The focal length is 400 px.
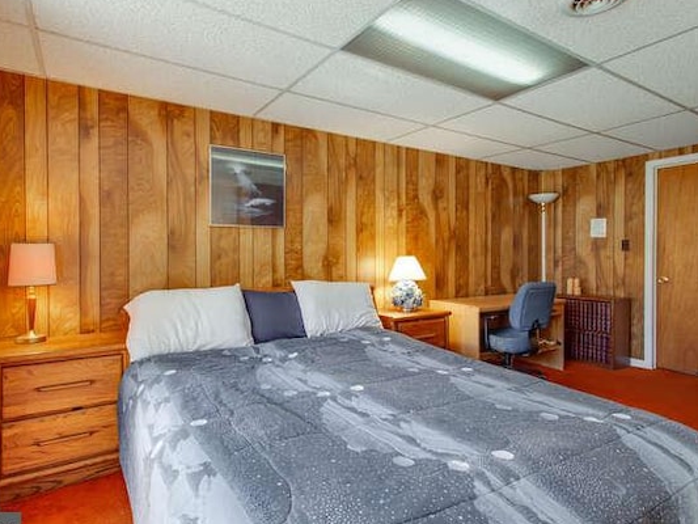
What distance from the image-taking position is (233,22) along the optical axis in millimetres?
1795

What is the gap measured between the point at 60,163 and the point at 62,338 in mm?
1050

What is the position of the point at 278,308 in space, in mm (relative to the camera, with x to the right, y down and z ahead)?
(-468, 308, 2674)

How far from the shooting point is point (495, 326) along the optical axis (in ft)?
13.7

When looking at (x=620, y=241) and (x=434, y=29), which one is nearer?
(x=434, y=29)

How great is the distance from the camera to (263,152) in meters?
3.12

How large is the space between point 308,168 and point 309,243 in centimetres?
62

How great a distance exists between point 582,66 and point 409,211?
6.39 ft

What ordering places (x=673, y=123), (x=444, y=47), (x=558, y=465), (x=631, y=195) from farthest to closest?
(x=631, y=195), (x=673, y=123), (x=444, y=47), (x=558, y=465)

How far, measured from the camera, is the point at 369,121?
312cm

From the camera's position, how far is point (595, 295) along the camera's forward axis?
4.57m

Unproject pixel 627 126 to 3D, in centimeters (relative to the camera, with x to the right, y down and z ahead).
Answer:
(221, -108, 321)

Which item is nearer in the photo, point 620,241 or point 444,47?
point 444,47

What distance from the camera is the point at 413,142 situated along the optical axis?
12.2 ft

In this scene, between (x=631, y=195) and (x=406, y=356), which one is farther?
(x=631, y=195)

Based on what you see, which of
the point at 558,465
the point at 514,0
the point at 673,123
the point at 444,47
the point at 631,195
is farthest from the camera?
the point at 631,195

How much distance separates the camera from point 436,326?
11.2 ft

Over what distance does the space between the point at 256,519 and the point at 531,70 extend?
2471 millimetres

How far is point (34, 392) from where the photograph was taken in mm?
2029

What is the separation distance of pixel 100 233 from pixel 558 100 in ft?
10.2

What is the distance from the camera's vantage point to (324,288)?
290 centimetres

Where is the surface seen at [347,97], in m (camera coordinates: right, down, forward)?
(-0.01, -1.08, 2.65)

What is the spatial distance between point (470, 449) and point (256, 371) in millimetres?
1118
